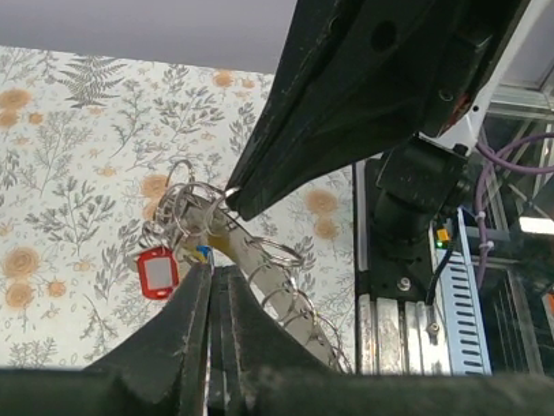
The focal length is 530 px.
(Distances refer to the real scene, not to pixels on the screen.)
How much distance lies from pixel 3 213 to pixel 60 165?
0.310ft

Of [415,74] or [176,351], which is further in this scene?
[415,74]

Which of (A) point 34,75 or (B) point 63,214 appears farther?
(A) point 34,75

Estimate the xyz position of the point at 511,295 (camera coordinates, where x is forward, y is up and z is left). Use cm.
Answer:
(61.2, -9.7, -25.7)

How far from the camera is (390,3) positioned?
0.518ft

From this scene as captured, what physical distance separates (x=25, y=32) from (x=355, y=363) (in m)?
0.72

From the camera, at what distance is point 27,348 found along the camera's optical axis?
1.643ft

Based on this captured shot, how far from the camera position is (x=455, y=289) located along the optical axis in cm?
60.4

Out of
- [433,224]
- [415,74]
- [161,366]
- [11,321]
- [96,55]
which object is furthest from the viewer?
[96,55]

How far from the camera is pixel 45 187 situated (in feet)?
2.05

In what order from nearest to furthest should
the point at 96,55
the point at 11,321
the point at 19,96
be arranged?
1. the point at 11,321
2. the point at 19,96
3. the point at 96,55

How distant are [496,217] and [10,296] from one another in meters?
0.57

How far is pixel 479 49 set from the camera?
0.590ft

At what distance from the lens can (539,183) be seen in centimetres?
73.1

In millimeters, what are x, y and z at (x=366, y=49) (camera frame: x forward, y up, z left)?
(166, 49, -27)

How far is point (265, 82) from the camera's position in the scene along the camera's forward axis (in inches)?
31.26

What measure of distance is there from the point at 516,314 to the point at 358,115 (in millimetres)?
485

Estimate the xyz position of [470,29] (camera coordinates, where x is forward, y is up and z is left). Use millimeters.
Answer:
(180, 59, -63)

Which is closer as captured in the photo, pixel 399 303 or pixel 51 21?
pixel 399 303

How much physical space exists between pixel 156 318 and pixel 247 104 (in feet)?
2.24

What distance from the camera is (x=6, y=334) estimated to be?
50.6 cm

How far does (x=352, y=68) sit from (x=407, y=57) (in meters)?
0.03

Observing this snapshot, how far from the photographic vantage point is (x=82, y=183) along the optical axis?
0.64 meters
